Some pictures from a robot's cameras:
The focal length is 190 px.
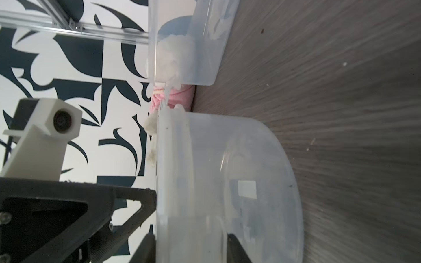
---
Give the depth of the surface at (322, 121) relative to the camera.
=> The distance between the lens and the surface at (322, 121) is 0.109 metres.
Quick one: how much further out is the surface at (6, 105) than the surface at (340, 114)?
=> The depth gap between the surface at (340, 114) and the farther surface at (6, 105) is 0.491 metres.
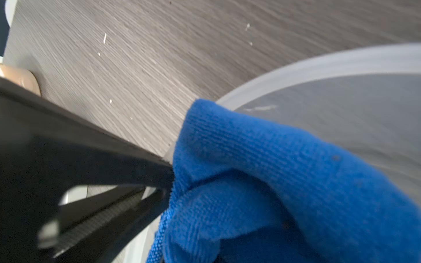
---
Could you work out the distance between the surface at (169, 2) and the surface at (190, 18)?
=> In the real scene, the surface at (169, 2) and the surface at (190, 18) are separated by 0.029 metres, point to point.
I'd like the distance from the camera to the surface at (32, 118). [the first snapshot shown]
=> The surface at (32, 118) has a depth from the camera of 0.148 metres.
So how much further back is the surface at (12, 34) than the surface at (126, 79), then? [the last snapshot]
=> Behind the surface at (126, 79), at a greater camera distance, sits the surface at (12, 34), by 0.138 metres.
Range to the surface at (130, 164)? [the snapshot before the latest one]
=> The z-distance from the camera to the surface at (130, 164) is 0.696 metres.
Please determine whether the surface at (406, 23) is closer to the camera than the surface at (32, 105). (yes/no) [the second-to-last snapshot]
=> yes
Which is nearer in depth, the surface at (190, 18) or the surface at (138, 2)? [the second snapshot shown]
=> Comparing the surface at (190, 18) with the surface at (138, 2), the nearer to the camera is the surface at (190, 18).
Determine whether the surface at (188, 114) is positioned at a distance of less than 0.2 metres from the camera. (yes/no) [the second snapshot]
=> yes
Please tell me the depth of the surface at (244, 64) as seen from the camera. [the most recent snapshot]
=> Seen from the camera, the surface at (244, 64) lies at a depth of 0.149 metres.
